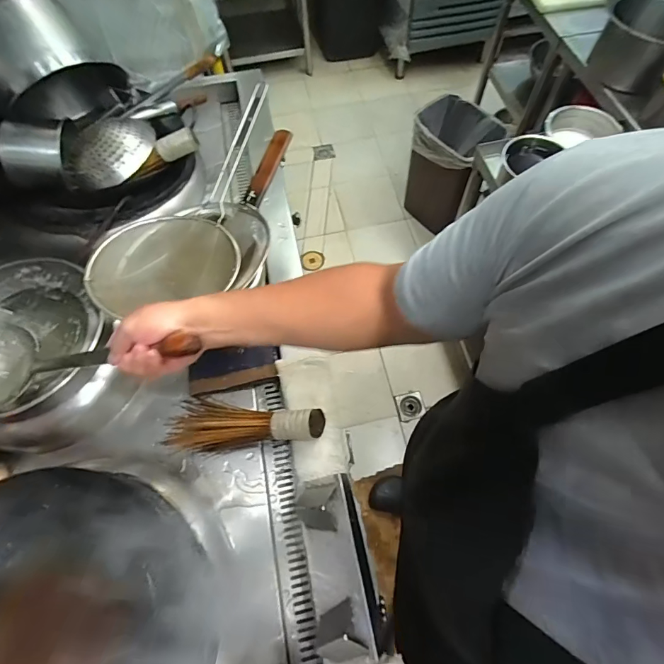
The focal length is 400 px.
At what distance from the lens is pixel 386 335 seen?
0.495m

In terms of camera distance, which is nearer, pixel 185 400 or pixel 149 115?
pixel 185 400

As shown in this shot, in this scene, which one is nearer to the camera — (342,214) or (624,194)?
(624,194)

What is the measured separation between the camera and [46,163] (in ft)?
2.859

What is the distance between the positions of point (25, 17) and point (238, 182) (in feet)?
1.712

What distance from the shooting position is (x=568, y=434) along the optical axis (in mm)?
253

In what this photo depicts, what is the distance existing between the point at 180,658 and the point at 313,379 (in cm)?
46.5

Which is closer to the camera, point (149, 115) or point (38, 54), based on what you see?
point (38, 54)

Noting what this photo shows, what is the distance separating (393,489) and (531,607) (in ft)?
3.715

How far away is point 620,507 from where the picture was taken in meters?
0.226

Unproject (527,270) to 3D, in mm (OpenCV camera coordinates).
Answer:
(126, -39, 253)

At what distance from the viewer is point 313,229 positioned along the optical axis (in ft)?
6.610

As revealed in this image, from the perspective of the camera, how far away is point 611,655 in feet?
0.825

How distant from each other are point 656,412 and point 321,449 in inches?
23.27

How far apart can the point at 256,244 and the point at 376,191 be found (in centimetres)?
144.8

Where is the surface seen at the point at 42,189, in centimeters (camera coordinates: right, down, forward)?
(-62.9, -31.1, 88.1)

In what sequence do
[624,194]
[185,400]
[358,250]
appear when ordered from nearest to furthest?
[624,194] → [185,400] → [358,250]

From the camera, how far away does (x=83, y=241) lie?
0.900m

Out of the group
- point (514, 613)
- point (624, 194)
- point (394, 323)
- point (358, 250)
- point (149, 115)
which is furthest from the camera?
point (358, 250)

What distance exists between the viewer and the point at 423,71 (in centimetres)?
233.0

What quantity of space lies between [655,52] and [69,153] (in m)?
1.541

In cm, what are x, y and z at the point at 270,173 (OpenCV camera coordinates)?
(-11.6, -30.5, 76.1)

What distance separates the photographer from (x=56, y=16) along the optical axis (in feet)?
2.706
